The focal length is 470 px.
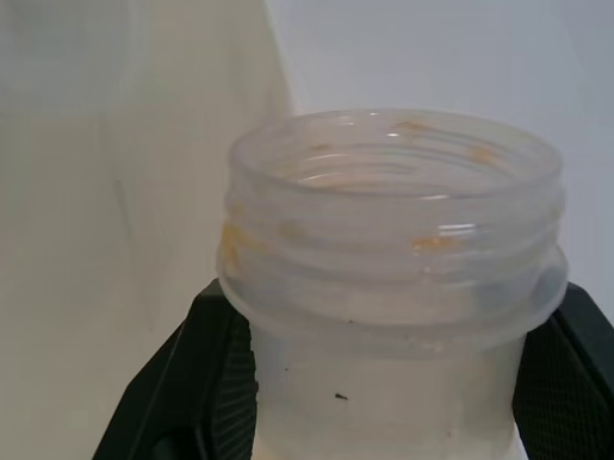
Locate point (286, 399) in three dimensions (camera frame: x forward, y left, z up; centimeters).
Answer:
(7.6, 0.3, -2.7)

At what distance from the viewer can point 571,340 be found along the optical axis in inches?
2.53

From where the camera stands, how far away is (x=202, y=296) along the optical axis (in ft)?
0.247

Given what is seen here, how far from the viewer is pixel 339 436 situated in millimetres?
78

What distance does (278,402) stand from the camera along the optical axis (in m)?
0.077

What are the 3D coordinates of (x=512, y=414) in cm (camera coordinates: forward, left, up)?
(7.9, -3.5, -3.2)

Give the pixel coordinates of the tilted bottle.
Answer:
(389,249)

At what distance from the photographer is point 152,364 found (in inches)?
2.54

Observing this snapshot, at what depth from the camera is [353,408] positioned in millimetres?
73

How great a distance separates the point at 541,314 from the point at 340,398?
0.107 ft

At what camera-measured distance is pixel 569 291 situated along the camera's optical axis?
0.071 meters

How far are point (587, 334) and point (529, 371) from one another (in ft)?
0.039

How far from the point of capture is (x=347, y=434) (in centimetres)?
7.7
